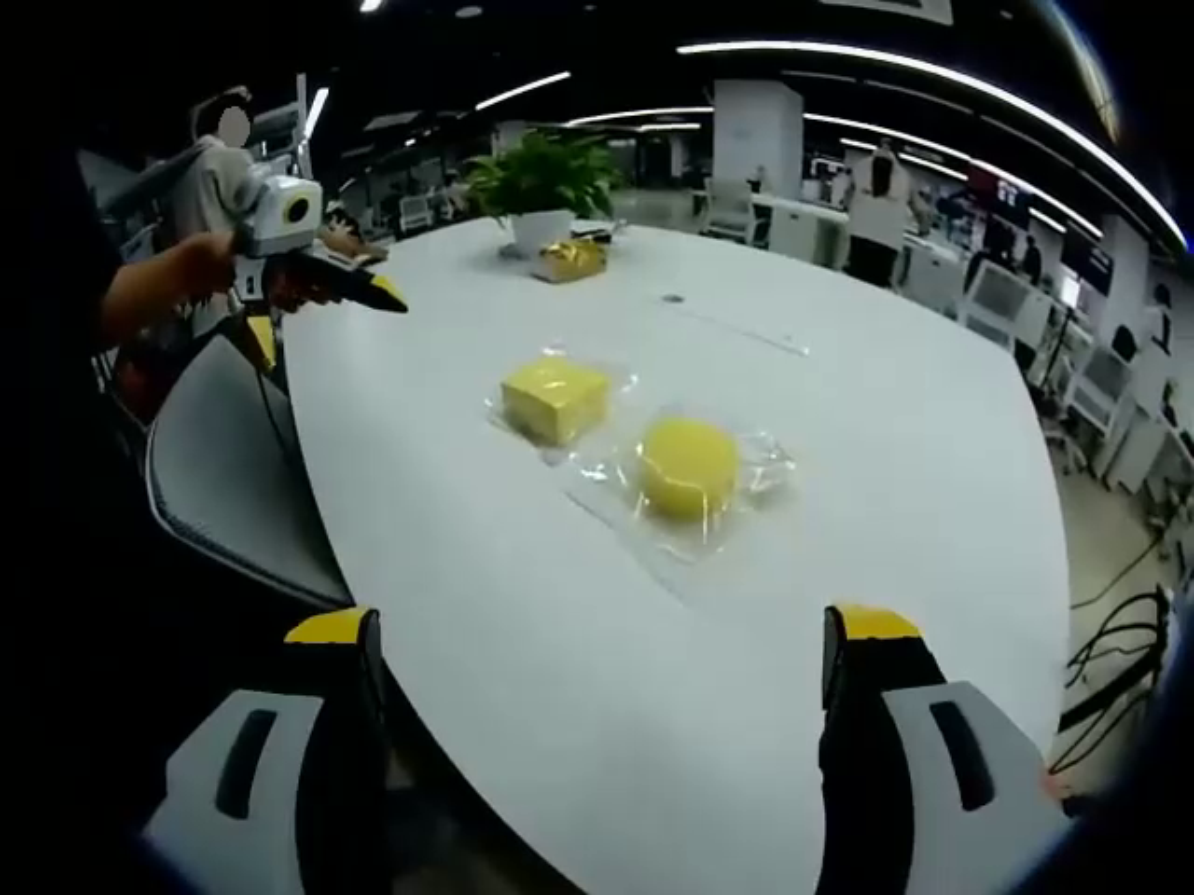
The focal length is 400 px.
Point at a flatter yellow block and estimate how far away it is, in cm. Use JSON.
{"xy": [553, 399], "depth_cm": 34.1}
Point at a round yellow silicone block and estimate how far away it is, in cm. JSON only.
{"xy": [691, 457], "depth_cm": 28.0}
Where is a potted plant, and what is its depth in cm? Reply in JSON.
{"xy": [549, 181], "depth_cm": 72.8}
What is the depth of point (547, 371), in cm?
37.8
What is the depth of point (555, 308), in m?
0.624
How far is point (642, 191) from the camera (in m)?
4.400
